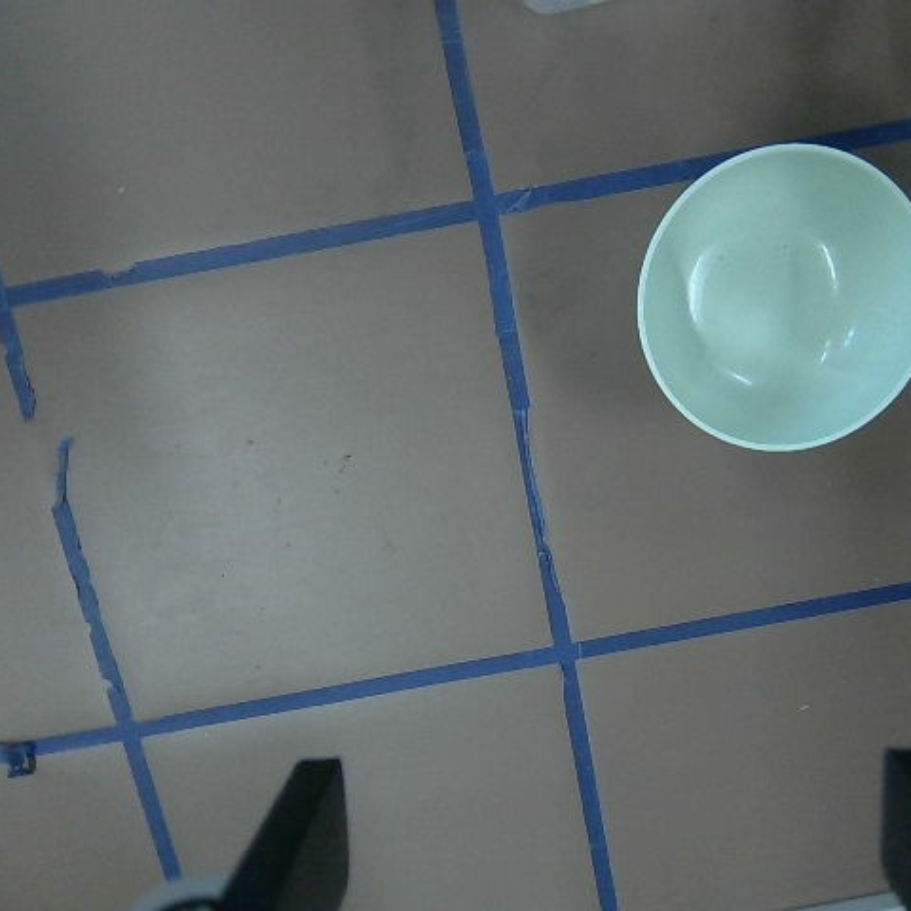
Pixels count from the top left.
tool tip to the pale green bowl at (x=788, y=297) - 34 centimetres.
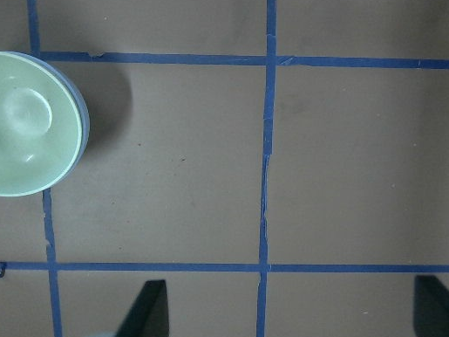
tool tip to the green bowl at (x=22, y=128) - 38 centimetres.
